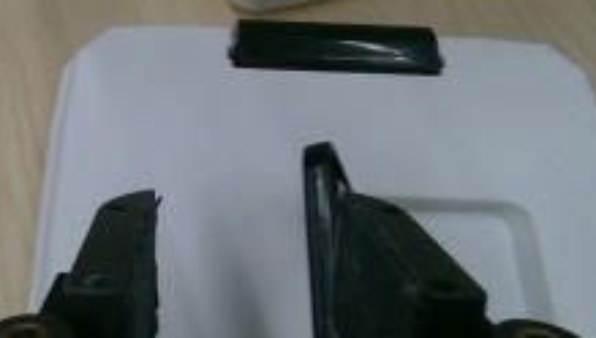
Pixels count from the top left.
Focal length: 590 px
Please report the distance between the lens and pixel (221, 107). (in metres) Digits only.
0.180

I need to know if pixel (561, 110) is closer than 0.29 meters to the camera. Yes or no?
yes

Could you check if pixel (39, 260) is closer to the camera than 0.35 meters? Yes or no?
yes

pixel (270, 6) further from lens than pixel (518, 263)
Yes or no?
yes

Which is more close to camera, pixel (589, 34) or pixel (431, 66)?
pixel (431, 66)

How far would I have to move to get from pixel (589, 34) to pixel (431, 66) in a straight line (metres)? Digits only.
0.098

